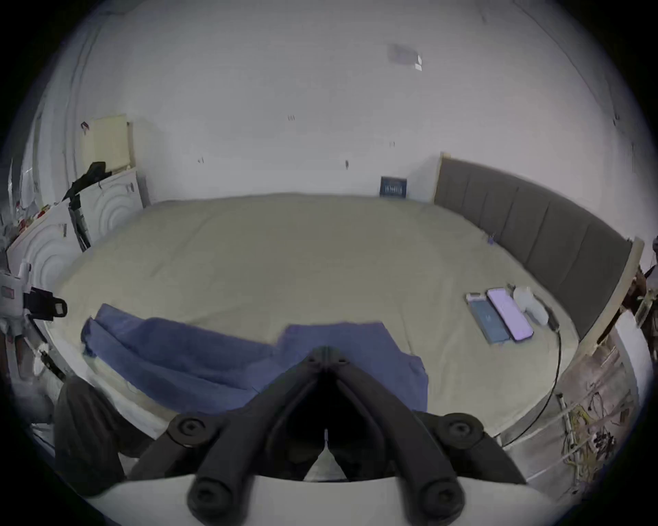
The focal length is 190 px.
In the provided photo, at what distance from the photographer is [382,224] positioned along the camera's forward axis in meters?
0.82

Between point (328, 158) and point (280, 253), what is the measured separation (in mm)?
790

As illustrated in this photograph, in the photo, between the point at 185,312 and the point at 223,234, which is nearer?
the point at 185,312

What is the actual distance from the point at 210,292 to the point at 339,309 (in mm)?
288

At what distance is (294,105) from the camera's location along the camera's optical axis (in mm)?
871

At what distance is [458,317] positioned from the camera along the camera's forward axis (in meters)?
0.37

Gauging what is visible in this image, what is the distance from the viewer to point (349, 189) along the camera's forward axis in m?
1.16

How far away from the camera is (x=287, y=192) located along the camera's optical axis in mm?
1150

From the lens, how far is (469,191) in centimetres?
75.3

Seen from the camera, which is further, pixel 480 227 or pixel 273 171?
pixel 273 171

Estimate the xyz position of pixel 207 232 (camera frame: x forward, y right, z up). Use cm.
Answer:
(65.3, -46.9, 11.9)

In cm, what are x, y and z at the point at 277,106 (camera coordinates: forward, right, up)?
(86.7, -30.1, 91.2)

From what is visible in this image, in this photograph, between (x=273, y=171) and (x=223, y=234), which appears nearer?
(x=223, y=234)

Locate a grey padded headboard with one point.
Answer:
(534, 221)

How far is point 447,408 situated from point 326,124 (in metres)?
1.28

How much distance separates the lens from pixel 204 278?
1.372 feet

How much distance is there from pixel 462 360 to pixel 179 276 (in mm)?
675

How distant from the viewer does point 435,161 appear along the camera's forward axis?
41.14 inches
